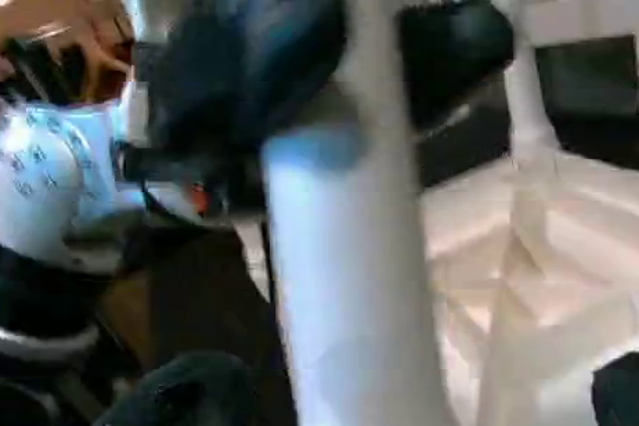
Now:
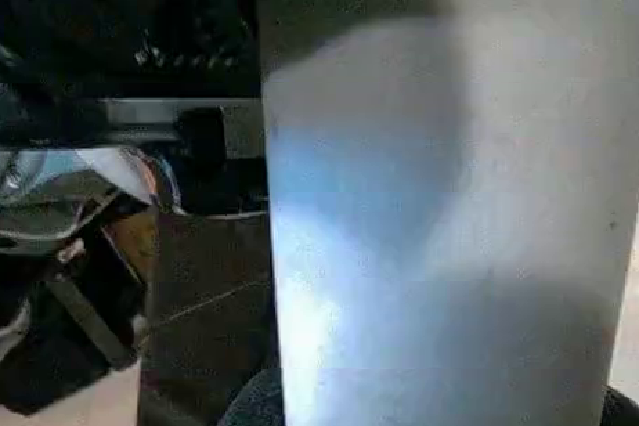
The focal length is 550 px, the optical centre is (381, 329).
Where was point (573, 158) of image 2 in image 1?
out of view
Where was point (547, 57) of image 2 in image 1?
[377, 418]
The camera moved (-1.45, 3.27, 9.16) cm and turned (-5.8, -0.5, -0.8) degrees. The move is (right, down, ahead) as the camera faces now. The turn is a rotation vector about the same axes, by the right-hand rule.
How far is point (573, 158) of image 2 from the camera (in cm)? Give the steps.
In image 1: out of view, so can't triangulate
Estimated depth: about 5.2 cm
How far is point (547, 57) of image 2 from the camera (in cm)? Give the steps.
In image 1: (377, 418)
Lens distortion: small
Without the rotation = (377, 418) rotated by (5.8, 0.5, 0.8) degrees = (381, 362)
Disparity in y = 362 - 57 = 305 px
Pixels from centre = 362 - 329 = 33 px
Depth = (focal length * move down - pixels from centre * move ahead) / disparity = (550 * 3.27 - 33 * 9.16) / 305 = (1798.5 - 302.28) / 305 = 1496.22 / 305 = 4.9 cm
